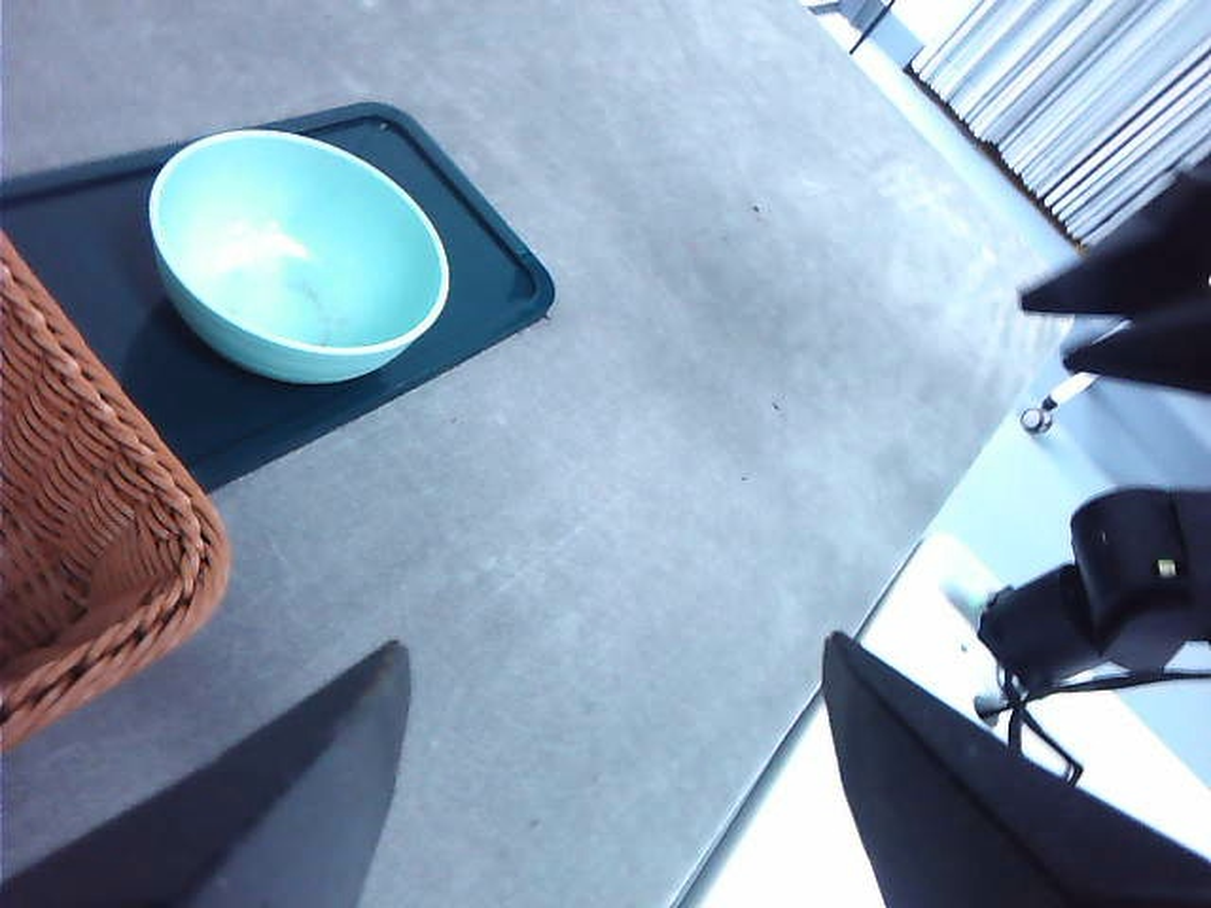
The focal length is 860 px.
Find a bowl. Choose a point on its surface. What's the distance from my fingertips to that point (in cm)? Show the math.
Where the fingertips would meet: pixel (626, 661), depth ≈ 12.3 cm
Bowl: pixel (299, 263), depth ≈ 42.6 cm
Ahead = object depth - fingertip depth = 42.6 - 12.3 = 30.3 cm
Right of the fingertips ≈ -15.9 cm
Down from the fingertips ≈ -12.4 cm
Total distance = √(ahead² + right² + down²) = √(30.3² + (-15.9)² + (-12.4)²) = 36.4 cm
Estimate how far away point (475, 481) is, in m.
0.416
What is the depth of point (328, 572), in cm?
35.7
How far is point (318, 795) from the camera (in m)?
0.093
